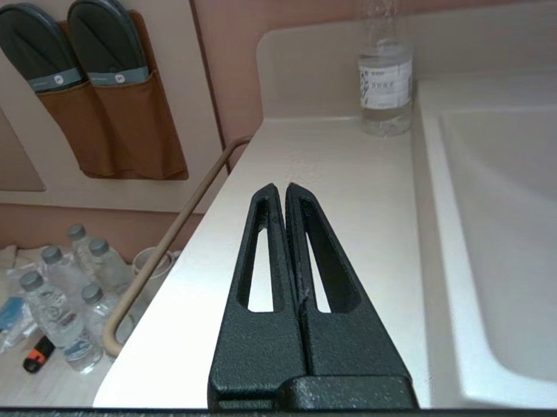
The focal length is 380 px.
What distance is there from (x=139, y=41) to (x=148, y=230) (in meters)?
0.45

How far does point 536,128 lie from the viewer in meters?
0.42

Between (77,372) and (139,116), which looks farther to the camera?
(77,372)

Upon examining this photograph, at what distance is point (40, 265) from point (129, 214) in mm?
215

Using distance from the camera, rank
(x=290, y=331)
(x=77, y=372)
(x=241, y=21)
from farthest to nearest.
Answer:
(x=77, y=372)
(x=241, y=21)
(x=290, y=331)

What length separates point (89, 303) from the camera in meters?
0.67

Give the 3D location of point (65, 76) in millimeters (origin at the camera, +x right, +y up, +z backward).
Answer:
(-362, 224, -614)

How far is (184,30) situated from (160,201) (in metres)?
0.37

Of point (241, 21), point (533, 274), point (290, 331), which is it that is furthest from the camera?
point (241, 21)

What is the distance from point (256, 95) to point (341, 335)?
58.4 cm

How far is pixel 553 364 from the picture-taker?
0.28m

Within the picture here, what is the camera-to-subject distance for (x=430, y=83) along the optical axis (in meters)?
0.52

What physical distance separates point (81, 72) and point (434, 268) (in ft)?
2.04

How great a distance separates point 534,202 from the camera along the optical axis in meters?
0.44

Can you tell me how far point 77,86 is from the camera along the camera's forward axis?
0.62m

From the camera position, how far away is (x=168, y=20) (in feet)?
1.80

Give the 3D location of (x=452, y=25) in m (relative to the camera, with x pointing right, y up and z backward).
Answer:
(0.215, 0.229, -0.492)

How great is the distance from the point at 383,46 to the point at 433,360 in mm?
369

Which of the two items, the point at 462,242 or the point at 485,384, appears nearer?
the point at 485,384

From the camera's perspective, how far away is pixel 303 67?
1.837 ft

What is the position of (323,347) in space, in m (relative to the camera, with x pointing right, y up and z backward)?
(0.008, -0.027, -0.075)

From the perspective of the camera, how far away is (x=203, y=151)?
2.288ft

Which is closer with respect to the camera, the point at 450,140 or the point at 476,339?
the point at 476,339
